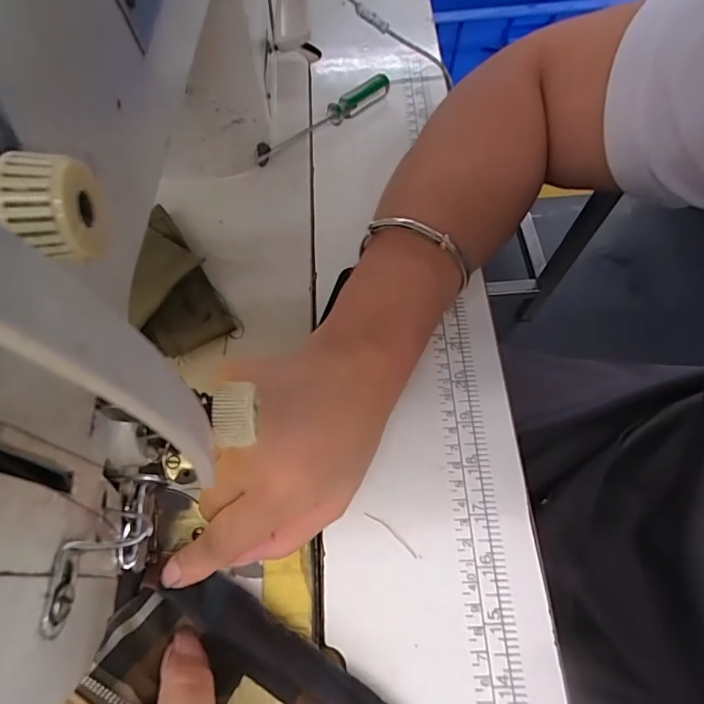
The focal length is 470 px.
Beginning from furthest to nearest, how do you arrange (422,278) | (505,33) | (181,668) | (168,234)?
1. (505,33)
2. (168,234)
3. (422,278)
4. (181,668)

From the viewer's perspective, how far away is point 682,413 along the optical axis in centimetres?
41.7

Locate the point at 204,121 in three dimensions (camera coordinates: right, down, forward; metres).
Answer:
(-0.097, -0.150, 0.308)

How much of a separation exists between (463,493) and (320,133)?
0.280 m

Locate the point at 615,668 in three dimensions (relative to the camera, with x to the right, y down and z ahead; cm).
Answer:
(18.5, 22.3, 33.7)

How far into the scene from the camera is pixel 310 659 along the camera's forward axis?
0.208 meters

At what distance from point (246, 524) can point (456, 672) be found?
0.124m

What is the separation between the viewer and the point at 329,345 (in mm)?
240

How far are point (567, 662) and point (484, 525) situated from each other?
0.181 meters

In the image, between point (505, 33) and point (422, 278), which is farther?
point (505, 33)

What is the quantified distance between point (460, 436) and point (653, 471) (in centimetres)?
24.2

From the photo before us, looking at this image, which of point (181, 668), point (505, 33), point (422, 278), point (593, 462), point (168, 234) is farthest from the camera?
point (505, 33)

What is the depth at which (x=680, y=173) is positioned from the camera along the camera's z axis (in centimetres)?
25.1

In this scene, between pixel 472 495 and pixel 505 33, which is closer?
pixel 472 495

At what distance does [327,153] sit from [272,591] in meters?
0.299

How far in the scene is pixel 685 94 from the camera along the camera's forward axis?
0.231 metres

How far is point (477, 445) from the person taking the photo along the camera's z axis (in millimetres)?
268

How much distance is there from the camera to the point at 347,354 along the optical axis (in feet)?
0.766

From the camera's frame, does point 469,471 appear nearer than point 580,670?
Yes

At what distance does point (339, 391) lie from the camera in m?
0.219

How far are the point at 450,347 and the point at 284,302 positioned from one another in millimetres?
111

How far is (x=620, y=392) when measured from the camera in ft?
1.452

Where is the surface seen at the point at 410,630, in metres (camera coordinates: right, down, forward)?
(0.028, 0.136, 0.227)
